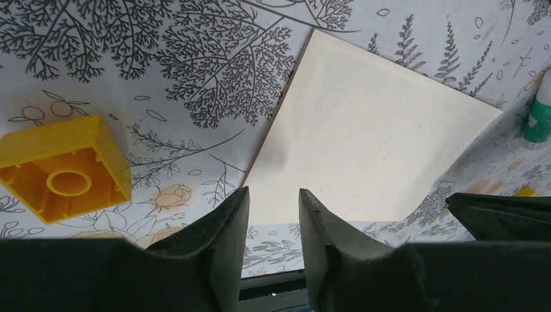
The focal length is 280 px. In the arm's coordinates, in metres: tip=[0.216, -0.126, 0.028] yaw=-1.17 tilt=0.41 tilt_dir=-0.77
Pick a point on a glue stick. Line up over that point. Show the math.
Glue stick: pixel (536, 133)
Going straight down, the gripper lands at: (260, 169)
Offset right in the image ≈ 0.246 m
Offset up in the image ≈ -0.028 m (as if seen from straight overhead; perspective puts the point's pixel above the landing spot)
Image right, in the arm's axes = (cos(yaw), sin(yaw)) = (cos(-1.17), sin(-1.17)) = (0.390, -0.921)
Image up, in the arm's axes = (-sin(yaw), cos(yaw)) = (0.921, 0.390)
Move = offset right × image right + offset up × image up = 0.246 × (0.390, -0.921) + (-0.028) × (0.921, 0.390) = (0.070, -0.237) m
New position = tip + move = (0.216, -0.126) + (0.070, -0.237) = (0.286, -0.363) m
Length of the move = √(0.070² + (-0.237)²) = 0.247 m
Lined up already (within 0.02 m)? 0.247 ≥ 0.02, so no
